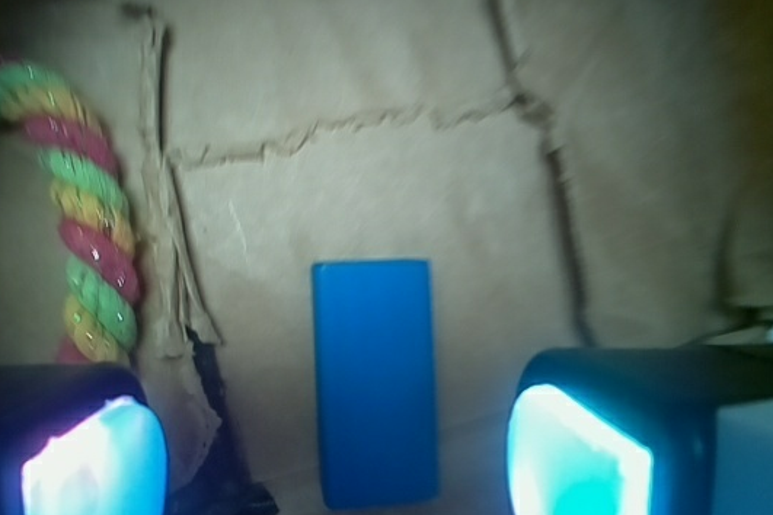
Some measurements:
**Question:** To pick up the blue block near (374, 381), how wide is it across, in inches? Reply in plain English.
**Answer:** It measures about 1.2 inches.

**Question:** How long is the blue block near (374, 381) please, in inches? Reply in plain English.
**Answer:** It's 2.4 inches long.

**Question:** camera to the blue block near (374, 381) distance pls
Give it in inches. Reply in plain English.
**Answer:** Somewhere near 4.6 inches.

